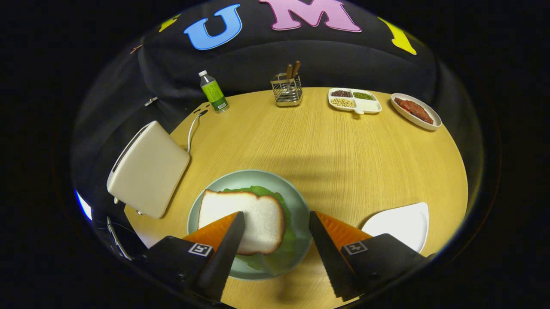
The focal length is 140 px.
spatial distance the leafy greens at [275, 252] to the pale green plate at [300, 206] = 3 in.
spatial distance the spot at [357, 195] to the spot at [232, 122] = 15 in.
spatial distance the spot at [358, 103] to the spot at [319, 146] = 8 in.
